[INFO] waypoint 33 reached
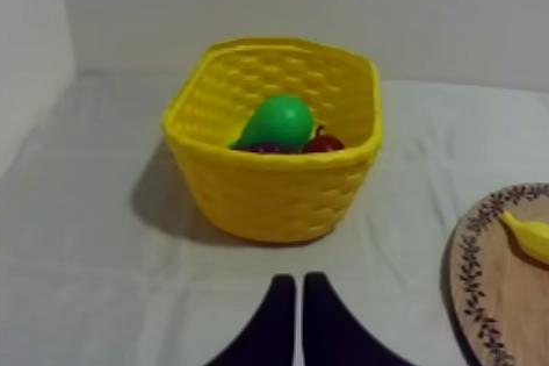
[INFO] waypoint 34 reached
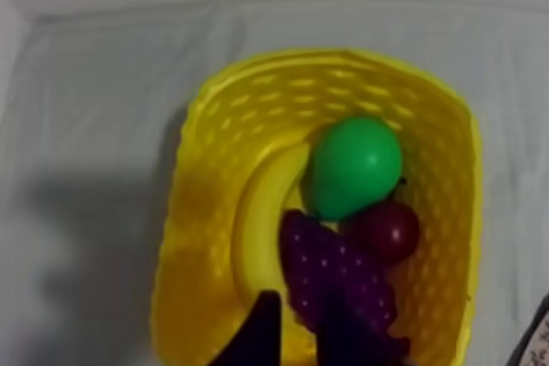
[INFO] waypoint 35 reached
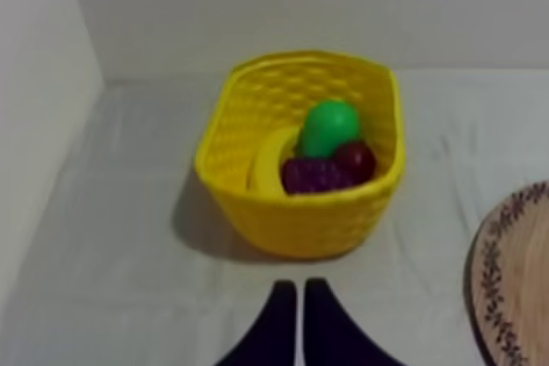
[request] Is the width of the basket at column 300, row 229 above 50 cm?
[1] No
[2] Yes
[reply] [1] No
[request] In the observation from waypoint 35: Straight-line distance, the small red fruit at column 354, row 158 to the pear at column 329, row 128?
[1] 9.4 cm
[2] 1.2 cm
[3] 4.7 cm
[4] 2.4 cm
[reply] [3] 4.7 cm
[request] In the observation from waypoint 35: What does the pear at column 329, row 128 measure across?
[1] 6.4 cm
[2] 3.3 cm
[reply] [1] 6.4 cm
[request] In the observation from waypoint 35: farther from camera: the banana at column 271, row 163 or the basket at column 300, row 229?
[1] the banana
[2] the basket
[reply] [1] the banana
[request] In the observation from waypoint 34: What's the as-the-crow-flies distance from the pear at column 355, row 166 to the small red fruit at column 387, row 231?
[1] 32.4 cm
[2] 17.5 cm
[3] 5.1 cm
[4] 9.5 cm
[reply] [3] 5.1 cm
